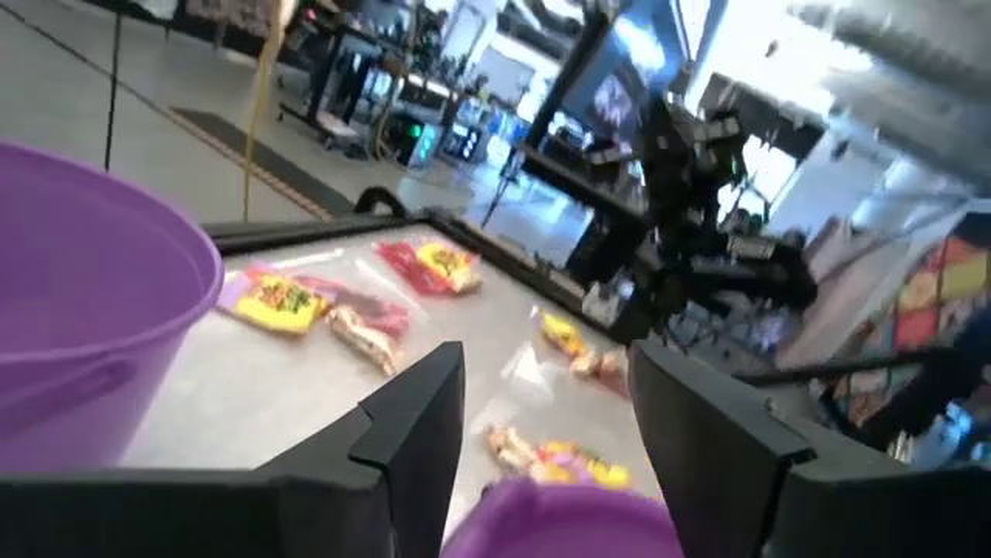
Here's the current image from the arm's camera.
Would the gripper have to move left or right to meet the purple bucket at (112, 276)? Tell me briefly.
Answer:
From the hand's current position, the purple bucket at (112, 276) is to the left.
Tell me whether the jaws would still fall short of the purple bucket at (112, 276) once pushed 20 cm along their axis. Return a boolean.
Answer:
false
